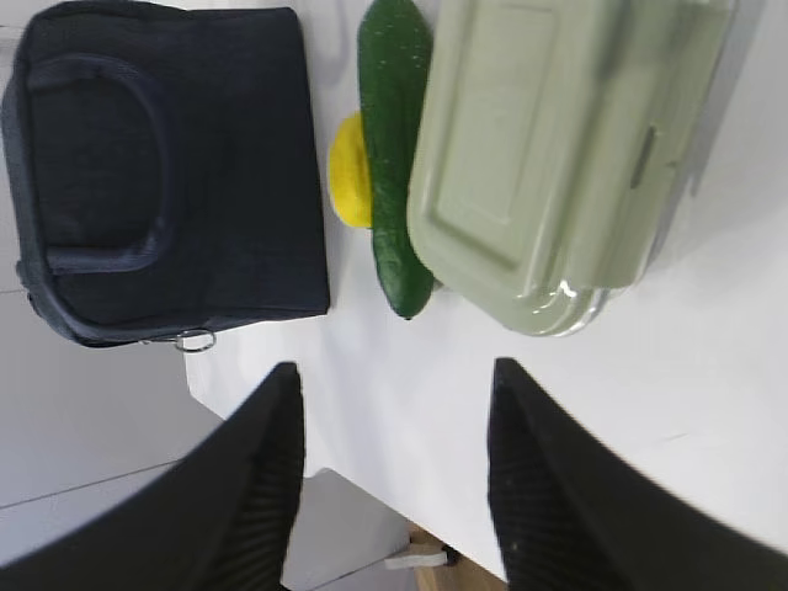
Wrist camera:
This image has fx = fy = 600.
how much to nudge the hand left or right for the bag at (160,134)
[A] left by 12.4 centimeters [B] right by 12.4 centimeters
A

how much to nudge the hand left or right for the lemon
[cm]
left by 1.9 centimeters

how much to nudge the hand left or right for the cucumber
[cm]
right by 0.7 centimeters

Along the approach direction, how far must the gripper still advance to reach the lemon?
[A] 35.3 centimeters [B] 16.3 centimeters [C] 24.0 centimeters
C

Still short of the cucumber after the jaws advance 60 centimeters straight ahead?
[A] No [B] Yes
A

The bag: how far above or below the gripper axis, as the wrist camera sees it? [cm]
up by 0.3 centimeters

What's the image-vertical offset of the cucumber from the gripper's line in the wrist camera?
[A] down by 5.5 centimeters [B] up by 5.5 centimeters
B

